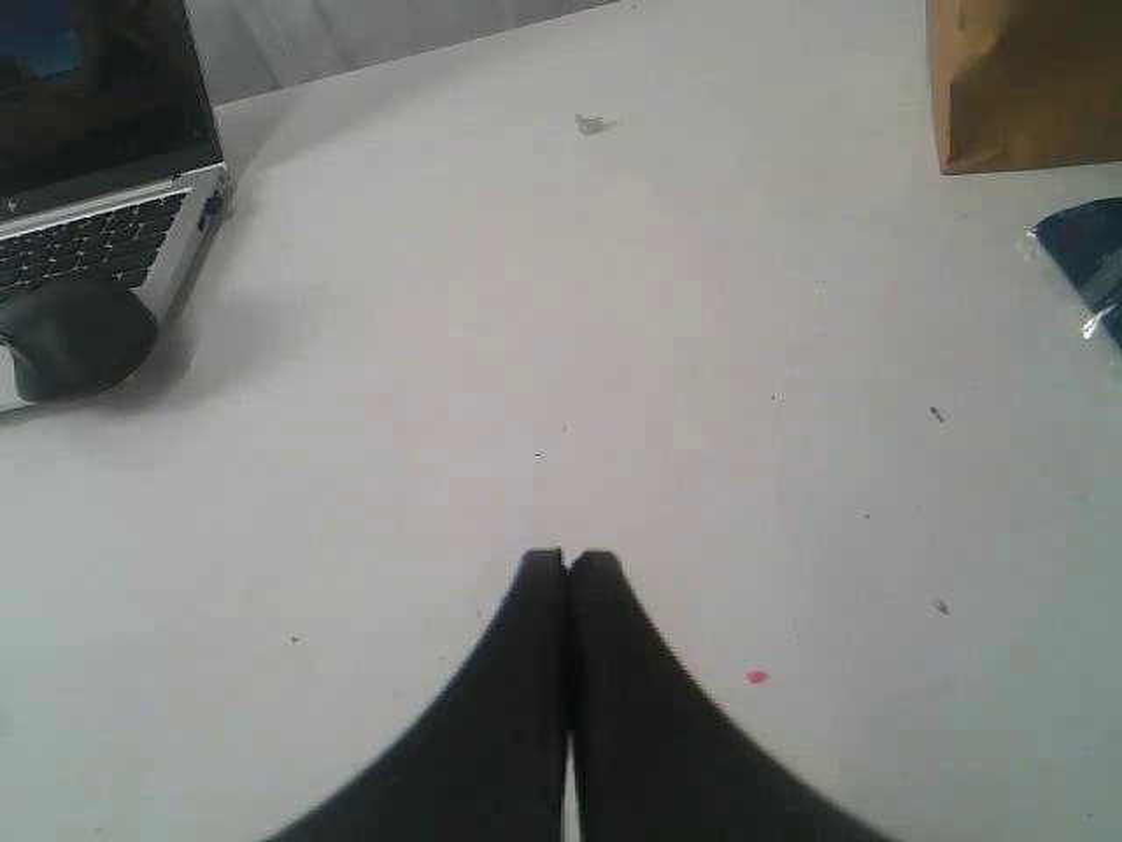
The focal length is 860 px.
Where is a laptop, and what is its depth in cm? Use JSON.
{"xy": [114, 183], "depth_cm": 44.3}
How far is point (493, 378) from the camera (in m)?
0.31
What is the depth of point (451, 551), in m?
0.25
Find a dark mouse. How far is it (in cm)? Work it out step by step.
Location: (76, 332)
Edge pixels: (58, 277), (99, 389)
Size in pixels = √((99 - 58)² + (389 - 277)²) = 119 px
True size ≈ 4.4 cm
Depth = focal length · true size / size in pixels = 860 · 4.4 / 119 = 31.8 cm
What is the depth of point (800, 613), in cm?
21.5
